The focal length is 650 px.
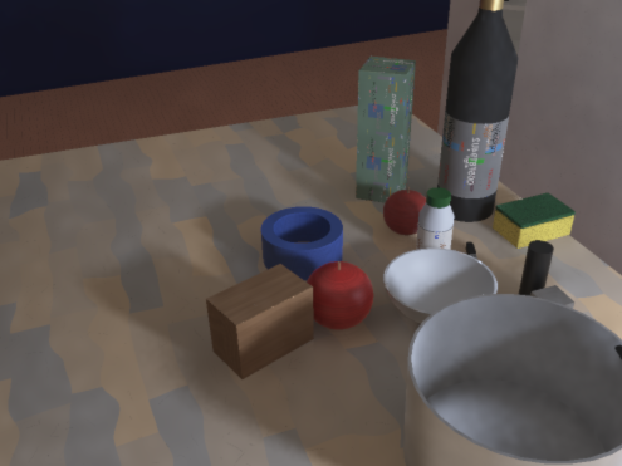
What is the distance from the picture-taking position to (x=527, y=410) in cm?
64.4

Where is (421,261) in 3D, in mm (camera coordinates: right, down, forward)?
(140, 37, 820)

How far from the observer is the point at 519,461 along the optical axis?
0.46 metres

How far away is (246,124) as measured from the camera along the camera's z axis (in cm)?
126.4

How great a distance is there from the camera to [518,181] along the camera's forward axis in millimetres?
1521

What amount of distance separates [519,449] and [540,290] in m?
0.22

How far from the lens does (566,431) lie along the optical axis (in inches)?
24.41

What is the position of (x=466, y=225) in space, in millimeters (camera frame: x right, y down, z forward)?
(229, -11, 947)

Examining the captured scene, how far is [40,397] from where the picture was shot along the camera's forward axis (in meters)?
0.68

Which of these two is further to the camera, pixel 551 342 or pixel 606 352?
pixel 551 342

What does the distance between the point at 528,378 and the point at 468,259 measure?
18.4 centimetres

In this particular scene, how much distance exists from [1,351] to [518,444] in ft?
1.85

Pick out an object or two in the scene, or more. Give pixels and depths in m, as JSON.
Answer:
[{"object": "sponge", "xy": [533, 220], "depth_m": 0.881}, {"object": "bottle", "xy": [435, 220], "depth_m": 0.812}, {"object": "cylinder", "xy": [535, 266], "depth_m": 0.761}]

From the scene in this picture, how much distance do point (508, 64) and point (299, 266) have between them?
14.68 inches

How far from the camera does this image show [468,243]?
0.89m

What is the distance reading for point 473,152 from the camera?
0.89 meters
